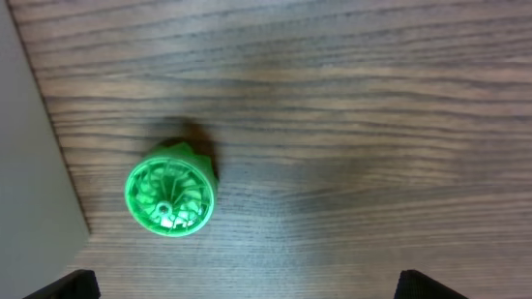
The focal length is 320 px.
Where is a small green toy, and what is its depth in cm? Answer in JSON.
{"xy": [170, 188], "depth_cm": 17.0}
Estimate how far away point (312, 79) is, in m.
0.17
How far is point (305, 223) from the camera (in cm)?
20.5
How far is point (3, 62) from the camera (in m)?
0.15
